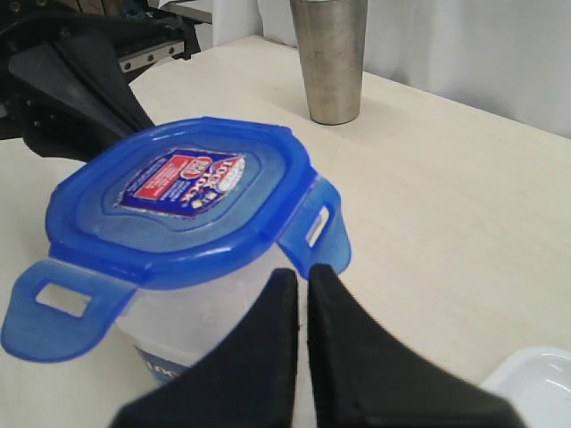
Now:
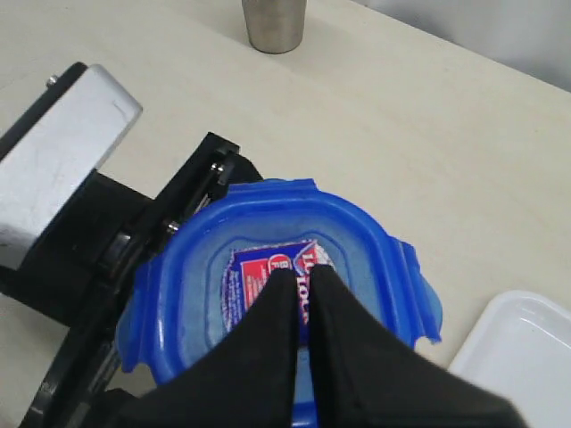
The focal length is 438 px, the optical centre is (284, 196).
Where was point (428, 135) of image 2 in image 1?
[471, 196]
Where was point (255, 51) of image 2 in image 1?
[313, 123]
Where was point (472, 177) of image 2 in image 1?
[514, 236]
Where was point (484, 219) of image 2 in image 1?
[523, 277]
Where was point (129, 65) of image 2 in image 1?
hidden
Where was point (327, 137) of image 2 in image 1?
[363, 191]
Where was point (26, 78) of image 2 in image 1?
hidden
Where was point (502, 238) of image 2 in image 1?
[542, 298]
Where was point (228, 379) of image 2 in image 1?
on the gripper
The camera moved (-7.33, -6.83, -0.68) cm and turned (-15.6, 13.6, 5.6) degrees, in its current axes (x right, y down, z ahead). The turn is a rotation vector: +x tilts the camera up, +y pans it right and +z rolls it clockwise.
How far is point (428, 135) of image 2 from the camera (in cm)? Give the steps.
Match in image 1: (471, 196)
Lens distortion: small
With the camera's turn undone = (471, 196) rotated by (15.6, -13.6, -5.6) degrees = (356, 65)
Shift in x = 356 - 428 = -72 px
Pixels from centre = 356 - 284 = 72 px
Depth = (focal length * move right - pixels from centre * move ahead) / shift = (438 * (-7.33) - 72 * (-0.68)) / (-72) = (-3210.54 - (-48.96)) / (-72) = -3161.58 / (-72) = 43.9 cm
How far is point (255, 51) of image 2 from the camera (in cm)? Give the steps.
Match in image 1: (313, 123)
Lens distortion: small
With the camera's turn undone = (313, 123) rotated by (15.6, -13.6, -5.6) degrees = (191, -9)
Shift in x = 191 - 255 = -64 px
Pixels from centre = 191 - 284 = -93 px
Depth = (focal length * move right - pixels from centre * move ahead) / shift = (438 * (-7.33) - (-93) * (-0.68)) / (-64) = (-3210.54 - 63.24) / (-64) = -3273.78 / (-64) = 51.2 cm
